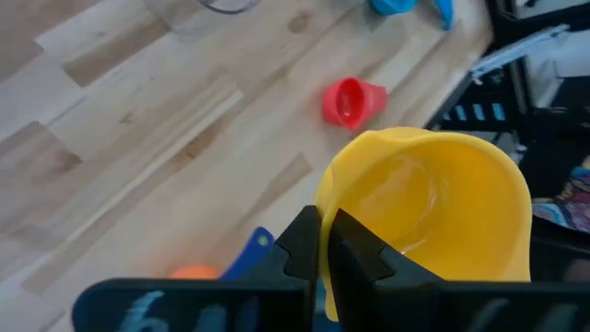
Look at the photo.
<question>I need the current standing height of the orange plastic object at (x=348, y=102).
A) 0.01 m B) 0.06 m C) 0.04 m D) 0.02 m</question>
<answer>C)</answer>
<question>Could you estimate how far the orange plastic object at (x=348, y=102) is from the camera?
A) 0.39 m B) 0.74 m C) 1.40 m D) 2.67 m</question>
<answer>A)</answer>
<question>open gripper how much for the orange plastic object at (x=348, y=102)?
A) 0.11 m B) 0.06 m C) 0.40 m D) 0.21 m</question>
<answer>B)</answer>
